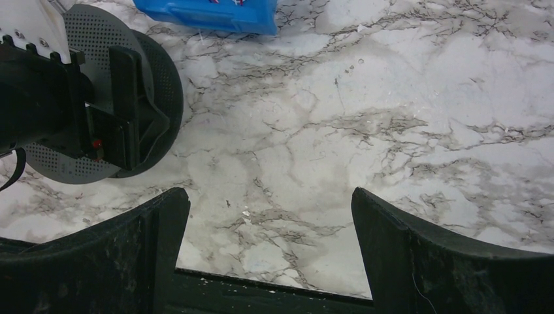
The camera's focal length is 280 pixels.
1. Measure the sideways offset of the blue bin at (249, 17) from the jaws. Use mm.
Roughly 24 mm to the left for the blue bin at (249, 17).
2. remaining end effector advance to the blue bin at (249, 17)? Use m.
It's 0.209 m.
